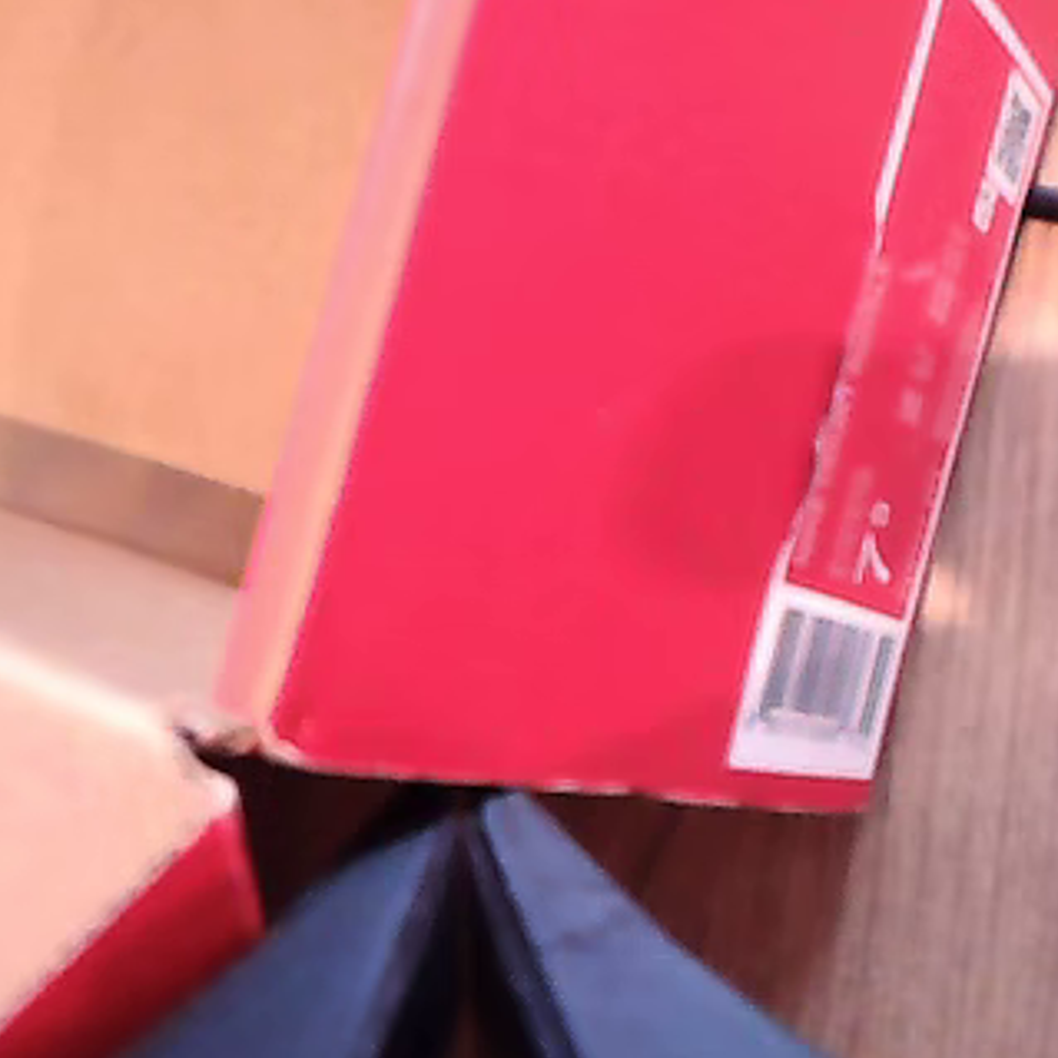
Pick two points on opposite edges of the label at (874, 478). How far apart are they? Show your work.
True size ≈ 8.8 cm
Endpoints: (796, 775), (999, 12)
Size in the image = √((999 − 796)² + (775 − 12)²) = 790 px
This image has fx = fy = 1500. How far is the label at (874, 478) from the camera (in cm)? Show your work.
Distance = focal length × true size / size in the image = 1500 × 8.8 / 790 = 16.7 cm
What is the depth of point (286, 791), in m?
0.109
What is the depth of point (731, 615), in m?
0.146
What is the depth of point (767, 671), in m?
0.156
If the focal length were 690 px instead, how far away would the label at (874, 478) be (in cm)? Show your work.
Distance = focal length × true size / size in the image = 690 × 8.8 / 790 = 7.7 cm
